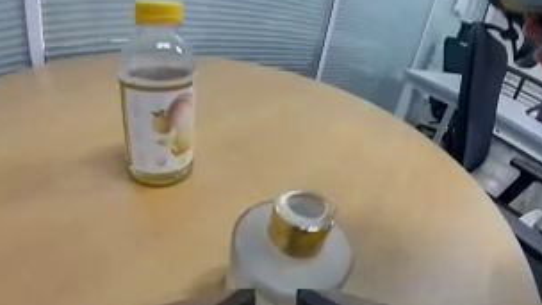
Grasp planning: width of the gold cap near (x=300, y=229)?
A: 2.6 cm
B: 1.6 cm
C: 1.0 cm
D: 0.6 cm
A
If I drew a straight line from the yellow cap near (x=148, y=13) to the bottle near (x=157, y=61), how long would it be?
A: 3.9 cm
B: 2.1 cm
A
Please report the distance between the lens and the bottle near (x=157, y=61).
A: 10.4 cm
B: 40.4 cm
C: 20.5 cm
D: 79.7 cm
C
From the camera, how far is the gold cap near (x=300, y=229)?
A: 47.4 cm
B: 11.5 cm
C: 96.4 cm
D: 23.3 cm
B
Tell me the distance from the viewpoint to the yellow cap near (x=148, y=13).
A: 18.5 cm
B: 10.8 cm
A
